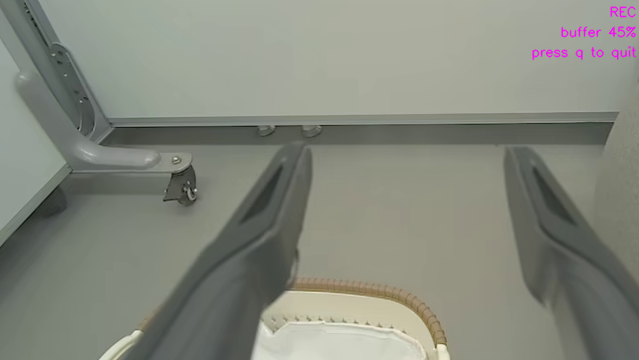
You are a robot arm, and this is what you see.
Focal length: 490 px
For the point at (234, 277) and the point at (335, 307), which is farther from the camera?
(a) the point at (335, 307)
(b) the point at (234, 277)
(a) the point at (335, 307)
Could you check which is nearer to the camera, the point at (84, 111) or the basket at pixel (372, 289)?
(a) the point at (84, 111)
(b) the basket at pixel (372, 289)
(b) the basket at pixel (372, 289)
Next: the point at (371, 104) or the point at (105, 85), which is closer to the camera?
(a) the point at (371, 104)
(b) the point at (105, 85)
(a) the point at (371, 104)
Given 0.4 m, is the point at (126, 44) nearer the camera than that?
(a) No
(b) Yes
(a) No
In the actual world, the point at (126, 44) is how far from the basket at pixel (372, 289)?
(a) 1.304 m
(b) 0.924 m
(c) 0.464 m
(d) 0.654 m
(d) 0.654 m
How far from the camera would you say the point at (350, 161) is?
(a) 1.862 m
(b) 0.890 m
(b) 0.890 m
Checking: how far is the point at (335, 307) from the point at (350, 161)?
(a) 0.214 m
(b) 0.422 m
(b) 0.422 m
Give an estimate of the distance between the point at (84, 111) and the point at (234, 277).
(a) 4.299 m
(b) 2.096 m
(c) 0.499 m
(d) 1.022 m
(d) 1.022 m
